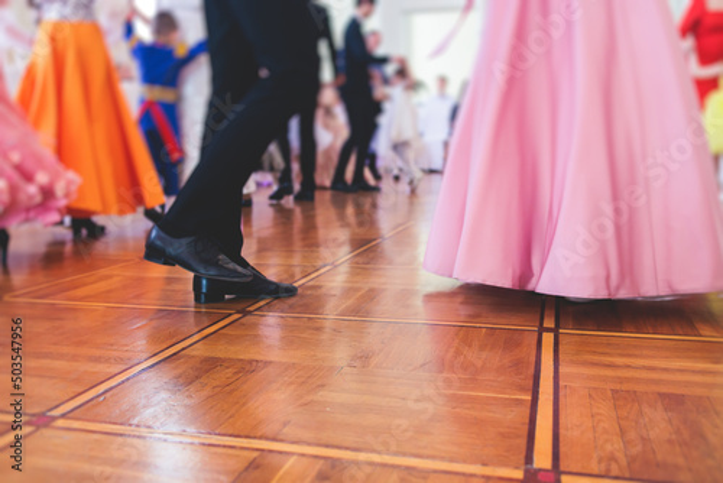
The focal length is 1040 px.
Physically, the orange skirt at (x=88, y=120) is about 3.0 ft in length.
